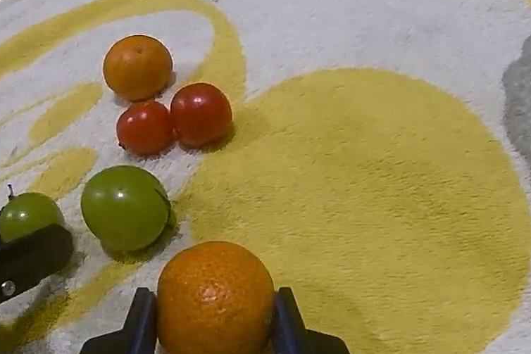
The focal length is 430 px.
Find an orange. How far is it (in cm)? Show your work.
Pixel: (213, 289)
Endpoints: (158, 308), (272, 308)
Size in the image = 272 − 158 = 114 px
Real size ≈ 3.1 cm
Depth = focal length × real size ÷ size in the image = 430 × 3.1 ÷ 114 = 11.7 cm
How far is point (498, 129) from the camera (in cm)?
15.4
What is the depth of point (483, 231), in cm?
12.9
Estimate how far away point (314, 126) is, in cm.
19.1
